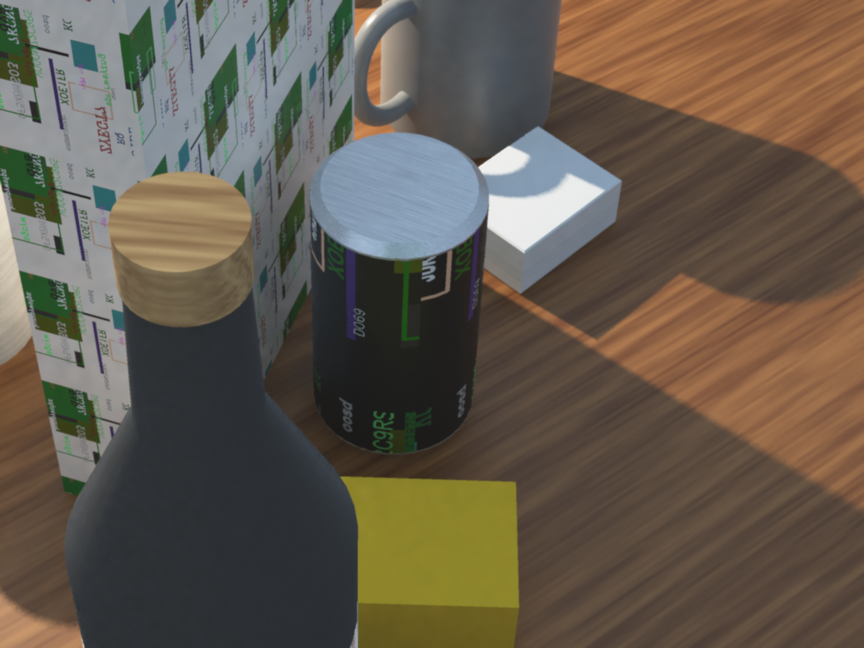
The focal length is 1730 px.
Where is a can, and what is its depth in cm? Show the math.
Location: (396, 289)
Edges: (312, 293), (481, 293)
Apparent size = 481 - 312 = 169 px
Actual size ~ 6.4 cm
Distance from the camera = focal length * actual size / apparent size = 1730 * 6.4 / 169 = 65.5 cm
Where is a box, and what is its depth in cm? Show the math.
Location: (543, 207)
Edges: (498, 153), (574, 252)
Apparent size = sqrt((574 - 498)**2 + (252 - 153)**2) = 125 px
Actual size ~ 5.7 cm
Distance from the camera = focal length * actual size / apparent size = 1730 * 5.7 / 125 = 78.9 cm
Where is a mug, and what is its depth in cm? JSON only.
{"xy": [460, 70], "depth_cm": 78.3}
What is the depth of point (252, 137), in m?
0.627
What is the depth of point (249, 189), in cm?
64.0
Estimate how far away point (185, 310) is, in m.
0.365
